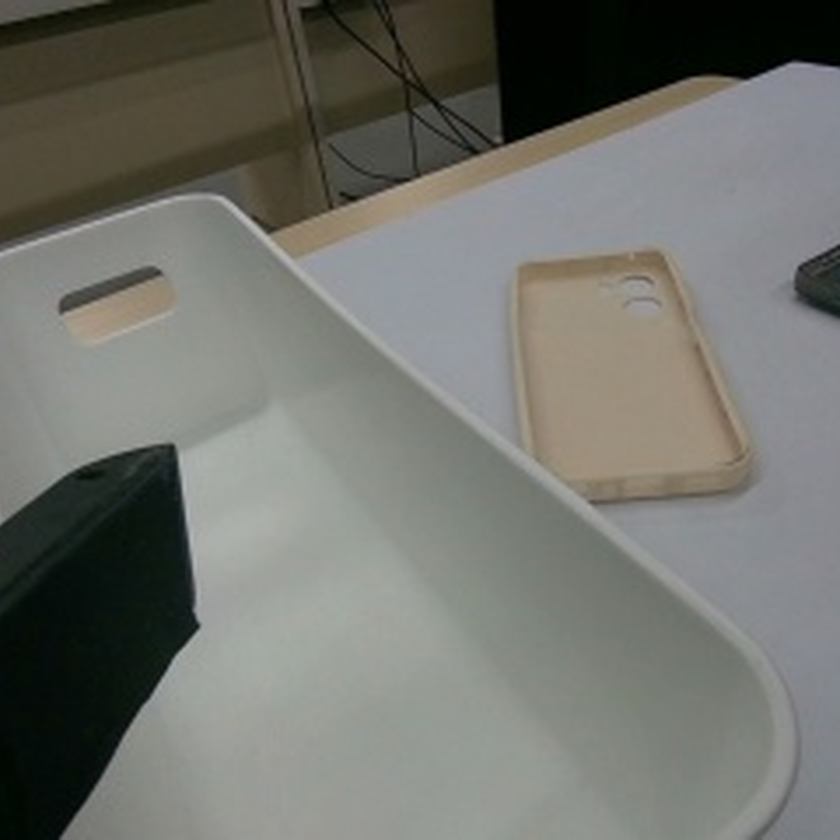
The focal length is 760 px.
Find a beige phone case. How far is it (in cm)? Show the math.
Pixel: (628, 421)
Opposite edges: (520, 387), (715, 367)
Apparent size = sqrt((715 - 520)^2 + (387 - 367)^2) = 196 px
Physical size: about 8.3 cm
Depth = focal length * physical size / apparent size = 760 * 8.3 / 196 = 32.2 cm
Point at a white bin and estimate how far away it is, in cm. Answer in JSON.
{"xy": [453, 673], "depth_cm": 22.2}
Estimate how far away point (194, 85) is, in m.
1.521
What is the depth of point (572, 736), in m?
0.187
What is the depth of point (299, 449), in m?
0.307
